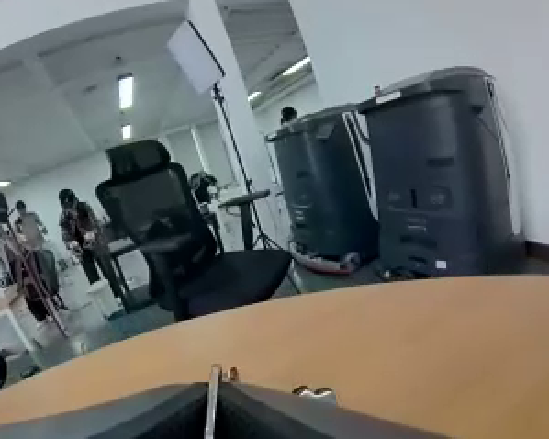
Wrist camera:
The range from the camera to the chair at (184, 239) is 87.3 cm.
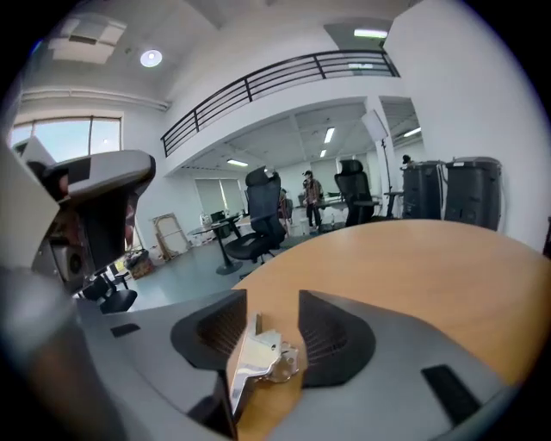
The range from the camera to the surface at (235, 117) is 217.4 cm.
